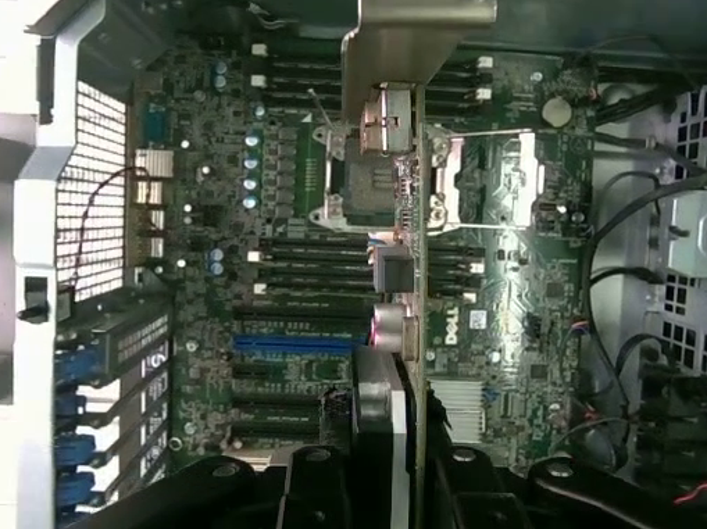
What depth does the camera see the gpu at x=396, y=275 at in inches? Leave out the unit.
5.5
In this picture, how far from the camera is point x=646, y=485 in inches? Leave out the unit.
13.4
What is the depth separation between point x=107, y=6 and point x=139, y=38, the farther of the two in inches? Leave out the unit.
1.9
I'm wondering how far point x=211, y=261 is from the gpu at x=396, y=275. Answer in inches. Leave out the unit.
10.1
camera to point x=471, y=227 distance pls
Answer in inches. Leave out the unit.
14.7
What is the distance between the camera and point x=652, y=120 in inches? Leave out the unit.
15.4
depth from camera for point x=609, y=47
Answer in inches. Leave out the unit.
13.8
